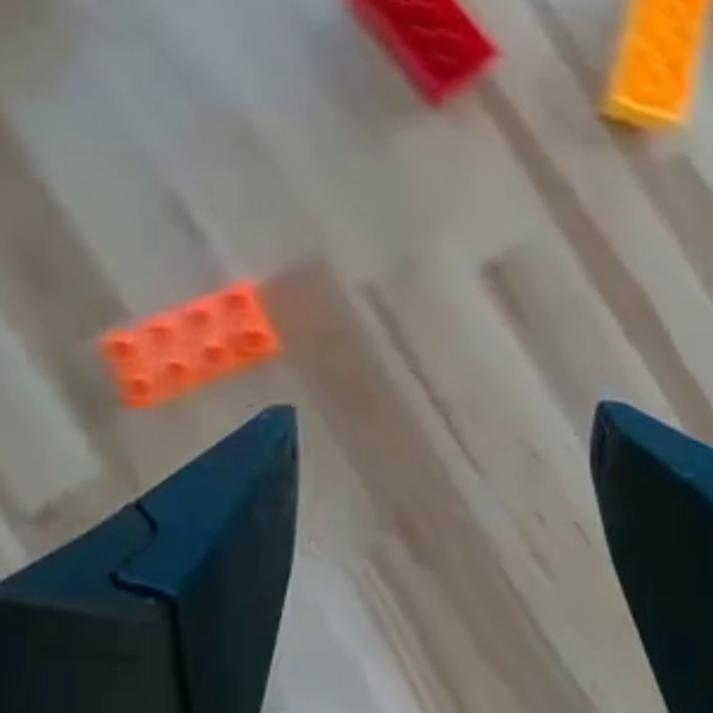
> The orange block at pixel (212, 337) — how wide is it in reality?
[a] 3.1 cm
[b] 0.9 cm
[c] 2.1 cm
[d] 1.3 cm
a
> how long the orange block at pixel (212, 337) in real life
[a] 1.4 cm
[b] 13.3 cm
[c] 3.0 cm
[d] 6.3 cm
d
